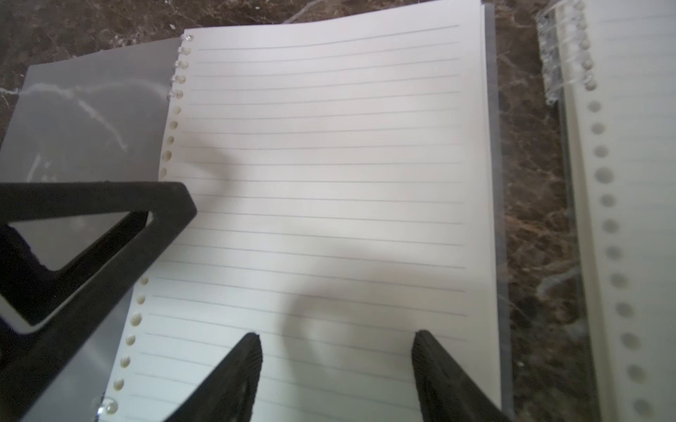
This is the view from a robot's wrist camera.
what correction lines the end effector up with the page seen at (327,153)? horizontal and vertical
Give it in centimeters.
Answer: 0.5 left, 5.8 up
The page seen at (327,153) — how far ahead of the fingertips along the approach axis (centimeters)? Leave out the unit.
Answer: 5.9
